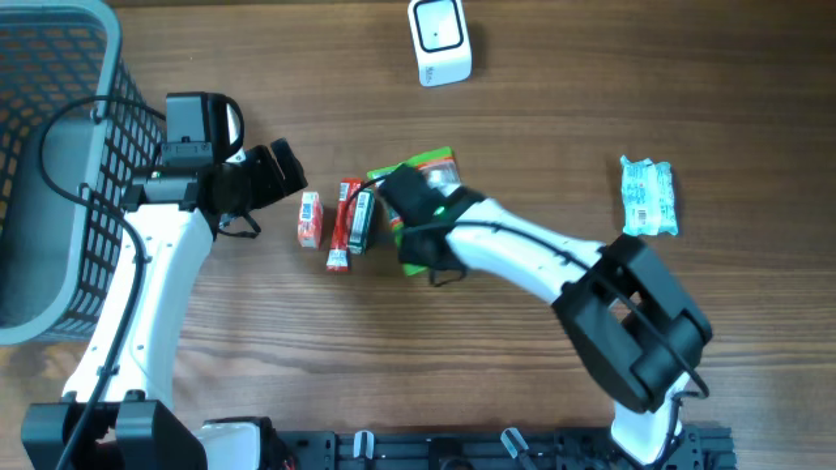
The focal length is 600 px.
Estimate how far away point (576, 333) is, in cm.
47.8
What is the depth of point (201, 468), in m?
0.47
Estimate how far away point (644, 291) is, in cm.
52.1
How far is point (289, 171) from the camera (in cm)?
72.6
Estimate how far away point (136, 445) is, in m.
0.40
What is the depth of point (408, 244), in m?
0.82
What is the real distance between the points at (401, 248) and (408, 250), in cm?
0.9
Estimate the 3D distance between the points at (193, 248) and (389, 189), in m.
0.27
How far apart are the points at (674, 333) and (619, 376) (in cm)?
6.0
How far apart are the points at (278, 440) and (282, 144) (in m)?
0.36
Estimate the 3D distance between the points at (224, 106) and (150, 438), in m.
0.35
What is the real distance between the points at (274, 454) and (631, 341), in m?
0.45
